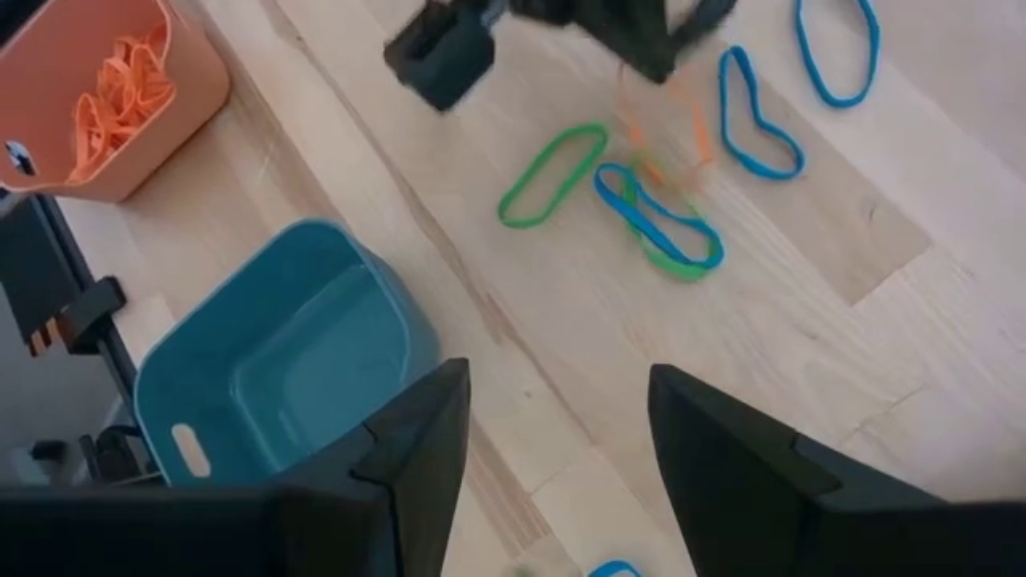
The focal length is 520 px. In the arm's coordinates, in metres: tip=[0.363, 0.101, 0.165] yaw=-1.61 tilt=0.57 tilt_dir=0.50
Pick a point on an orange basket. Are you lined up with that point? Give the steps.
Orange basket: at (52, 58)
Spot straight below the gripper: (637, 366)
Offset right in the image ≈ -0.385 m
Offset up in the image ≈ 0.207 m
Image right, in the arm's axes = (cos(yaw), sin(yaw)) = (cos(-1.61), sin(-1.61)) = (-0.039, -0.999)
Image up, in the arm's axes = (-sin(yaw), cos(yaw)) = (0.999, -0.039)
Move = offset right × image right + offset up × image up = -0.385 × (-0.039, -0.999) + 0.207 × (0.999, -0.039) = (0.222, 0.377) m
Goal = tip + move = (0.363, 0.101) + (0.222, 0.377) = (0.585, 0.478) m
Distance to move = √(0.222² + 0.377²) = 0.438 m
Lined up (within 0.02 m)? 0.438 ≥ 0.02, so no
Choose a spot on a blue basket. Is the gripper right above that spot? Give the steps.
Blue basket: at (308, 342)
Spot straight below the gripper: (637, 366)
Offset right in the image ≈ -0.198 m
Offset up in the image ≈ 0.013 m
Image right, in the arm's axes = (cos(yaw), sin(yaw)) = (cos(-1.61), sin(-1.61)) = (-0.039, -0.999)
Image up, in the arm's axes = (-sin(yaw), cos(yaw)) = (0.999, -0.039)
Move = offset right × image right + offset up × image up = -0.198 × (-0.039, -0.999) + 0.013 × (0.999, -0.039) = (0.021, 0.197) m
Goal = tip + move = (0.363, 0.101) + (0.021, 0.197) = (0.384, 0.298) m
Distance to move = √(0.021² + 0.197²) = 0.198 m
Lined up (within 0.02 m)? 0.198 ≥ 0.02, so no
